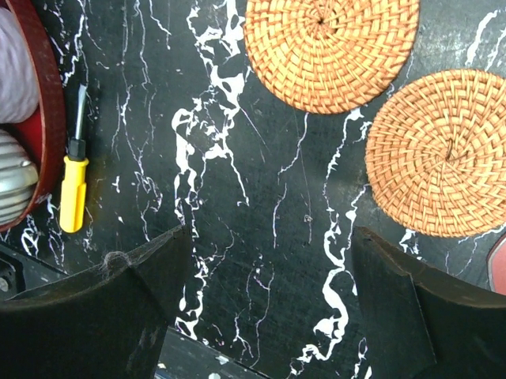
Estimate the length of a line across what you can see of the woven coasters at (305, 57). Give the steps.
True size ≈ 10.0 cm
Edge pixels: (248, 57), (407, 57)
Size in the image = 407 − 248 = 159 px
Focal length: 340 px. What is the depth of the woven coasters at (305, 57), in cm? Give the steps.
Distance from the camera = focal length × true size / size in the image = 340 × 10.0 / 159 = 21.4 cm
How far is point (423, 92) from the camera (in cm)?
19.6
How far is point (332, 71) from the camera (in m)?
0.210
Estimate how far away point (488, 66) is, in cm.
18.4
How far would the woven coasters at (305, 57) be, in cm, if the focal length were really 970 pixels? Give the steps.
Distance from the camera = focal length × true size / size in the image = 970 × 10.0 / 159 = 61.0 cm
